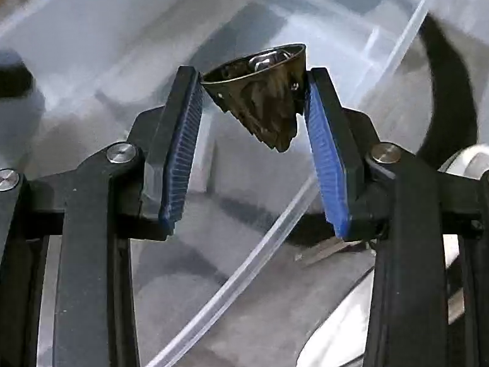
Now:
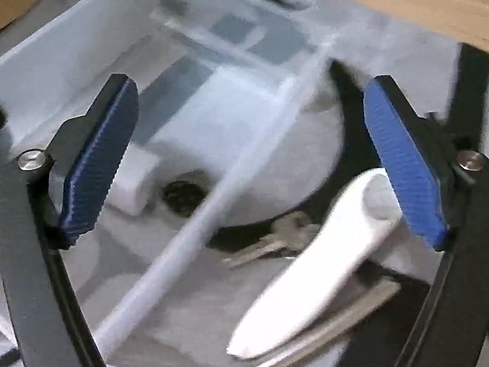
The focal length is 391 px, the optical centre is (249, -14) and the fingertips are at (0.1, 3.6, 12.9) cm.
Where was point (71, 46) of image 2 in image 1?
out of view
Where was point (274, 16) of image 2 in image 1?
out of view
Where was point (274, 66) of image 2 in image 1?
[358, 15]
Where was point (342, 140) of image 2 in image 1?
[431, 107]
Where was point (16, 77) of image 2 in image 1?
[49, 30]
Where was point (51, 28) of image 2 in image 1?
out of view
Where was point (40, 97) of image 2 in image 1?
[78, 53]
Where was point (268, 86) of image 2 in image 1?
[352, 40]
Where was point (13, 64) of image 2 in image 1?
[45, 14]
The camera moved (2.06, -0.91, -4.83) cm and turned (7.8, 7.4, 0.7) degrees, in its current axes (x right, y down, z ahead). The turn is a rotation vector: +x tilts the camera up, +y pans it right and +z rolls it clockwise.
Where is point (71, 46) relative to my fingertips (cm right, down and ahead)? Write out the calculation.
Same point in image 1: out of view, so can't triangulate
Depth ≈ 25.7 cm
Right of the camera ≈ -12.8 cm
Down from the camera ≈ 4.3 cm
Offset = (right, down, depth) - fingertips = (-12.8, 4.3, 25.7) - (0.1, 3.6, 12.9) = (-12.9, 0.7, 12.8) cm
Is that point where the fingertips would close? no
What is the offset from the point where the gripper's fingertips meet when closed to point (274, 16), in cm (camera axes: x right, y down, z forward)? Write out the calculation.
Same point in image 1: out of view, so can't triangulate
Depth ≈ 27.1 cm
Right of the camera = (x - centre x) · depth / focal length = (274 - 249) · 27.1 / 391 = 1.7 cm
Down from the camera = (y - centre y) · depth / focal length = (16 - (-14)) · 27.1 / 391 = 2.1 cm
Offset = (right, down, depth) - fingertips = (1.7, 2.1, 27.1) - (0.1, 3.6, 12.9) = (1.6, -1.5, 14.2) cm
Is that point where the fingertips would close? no
